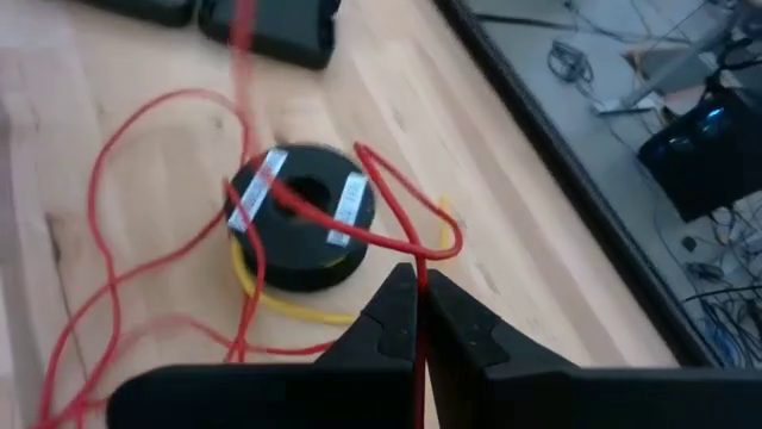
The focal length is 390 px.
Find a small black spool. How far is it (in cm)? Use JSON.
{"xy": [316, 256], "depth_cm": 16.7}
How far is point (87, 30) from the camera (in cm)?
22.3
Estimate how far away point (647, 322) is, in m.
0.294
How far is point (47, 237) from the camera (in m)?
0.165
